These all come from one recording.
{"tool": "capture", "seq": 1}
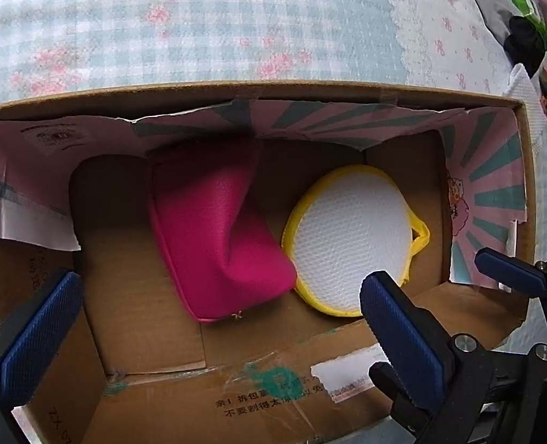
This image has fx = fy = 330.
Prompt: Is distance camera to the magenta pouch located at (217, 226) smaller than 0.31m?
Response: Yes.

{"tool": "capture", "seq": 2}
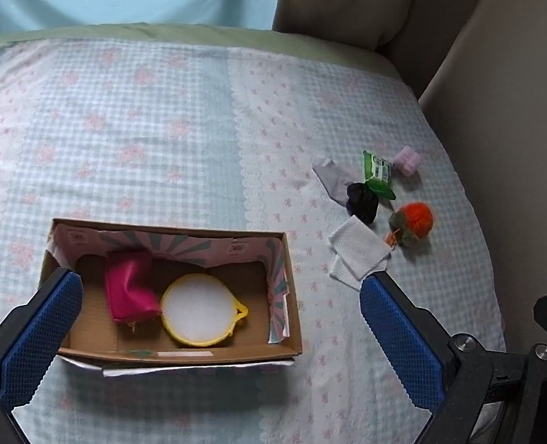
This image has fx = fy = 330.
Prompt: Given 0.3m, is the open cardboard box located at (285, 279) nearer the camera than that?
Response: No.

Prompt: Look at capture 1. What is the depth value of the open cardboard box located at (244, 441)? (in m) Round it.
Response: ~0.14m.

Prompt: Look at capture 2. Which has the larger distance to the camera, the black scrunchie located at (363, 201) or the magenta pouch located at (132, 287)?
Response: The black scrunchie.

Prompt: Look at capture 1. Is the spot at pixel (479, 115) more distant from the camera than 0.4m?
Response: No.

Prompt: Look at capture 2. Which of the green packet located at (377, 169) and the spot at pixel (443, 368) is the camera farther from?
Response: The green packet located at (377, 169).

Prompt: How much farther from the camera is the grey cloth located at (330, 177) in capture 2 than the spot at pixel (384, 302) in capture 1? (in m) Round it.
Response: 0.53m.

